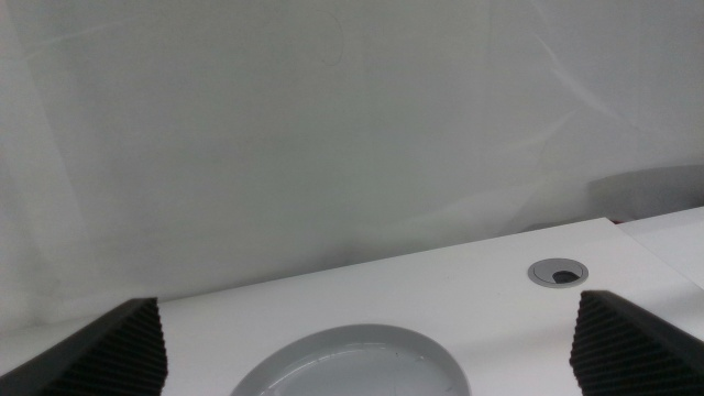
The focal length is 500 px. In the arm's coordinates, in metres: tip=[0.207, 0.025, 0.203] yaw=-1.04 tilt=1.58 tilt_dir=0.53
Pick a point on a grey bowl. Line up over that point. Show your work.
Grey bowl: at (352, 369)
Where the gripper would land: below the image
Gap right in the image: about -0.033 m
Gap up in the image: about 0.243 m
Image right, in the arm's axes = (cos(yaw), sin(yaw)) = (cos(-1.04), sin(-1.04)) = (0.506, -0.862)
Image up, in the arm's axes = (-sin(yaw), cos(yaw)) = (0.862, 0.506)
Move = gap right * image right + gap up * image up = -0.033 * (0.506, -0.862) + 0.243 * (0.862, 0.506) = (0.193, 0.151) m
Target = tip + move = (0.207, 0.025) + (0.193, 0.151) = (0.400, 0.176) m
Distance to move = sqrt(0.193^2 + 0.151^2) = 0.245 m
Lined up before the move (within 0.02 m)? 0.245 >= 0.02, so no
